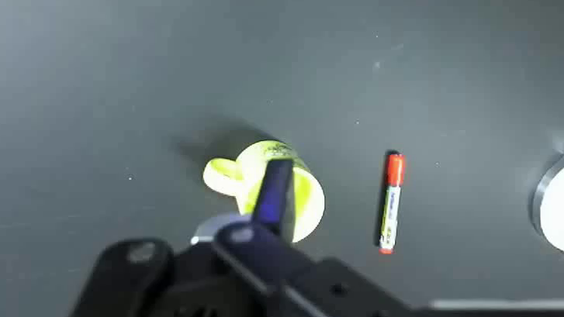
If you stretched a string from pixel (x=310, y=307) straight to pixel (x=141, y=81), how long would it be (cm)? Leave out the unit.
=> 55.9
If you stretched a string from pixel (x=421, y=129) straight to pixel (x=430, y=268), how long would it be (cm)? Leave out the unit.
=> 19.9
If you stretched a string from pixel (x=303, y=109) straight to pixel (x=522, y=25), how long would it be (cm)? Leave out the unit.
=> 29.8
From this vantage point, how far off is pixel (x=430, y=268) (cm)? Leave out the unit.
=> 76.7
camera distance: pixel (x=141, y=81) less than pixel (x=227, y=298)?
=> no
